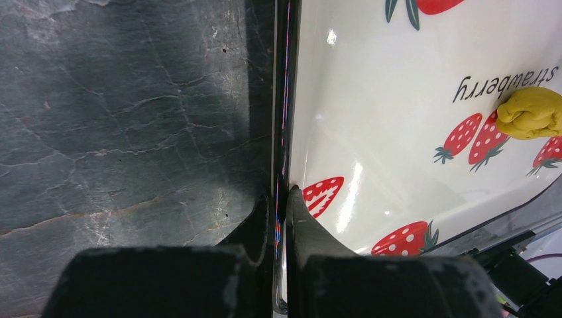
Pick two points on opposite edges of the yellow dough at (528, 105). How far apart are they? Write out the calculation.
True size ~ 3.7 cm
Opposite edges: (528, 87), (528, 138)
Apparent size = 138 - 87 = 51 px
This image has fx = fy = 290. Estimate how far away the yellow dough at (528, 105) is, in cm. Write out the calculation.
Distance = focal length * true size / apparent size = 290 * 3.7 / 51 = 21.0 cm
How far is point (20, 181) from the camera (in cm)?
9.5
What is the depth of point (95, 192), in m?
0.11
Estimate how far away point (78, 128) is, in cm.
9.4
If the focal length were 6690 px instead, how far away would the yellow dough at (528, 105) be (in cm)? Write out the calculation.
Distance = focal length * true size / apparent size = 6690 * 3.7 / 51 = 485.4 cm
